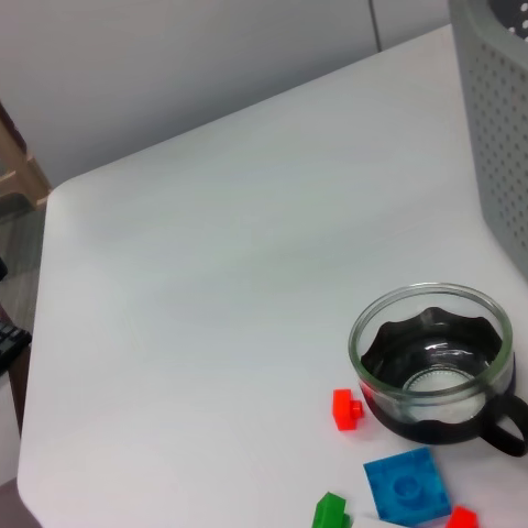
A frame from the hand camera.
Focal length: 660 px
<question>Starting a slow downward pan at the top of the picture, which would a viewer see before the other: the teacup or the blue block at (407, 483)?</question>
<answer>the teacup</answer>
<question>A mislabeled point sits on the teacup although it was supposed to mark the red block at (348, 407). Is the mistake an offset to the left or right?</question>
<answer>right</answer>
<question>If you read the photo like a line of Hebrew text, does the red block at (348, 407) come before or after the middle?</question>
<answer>before</answer>
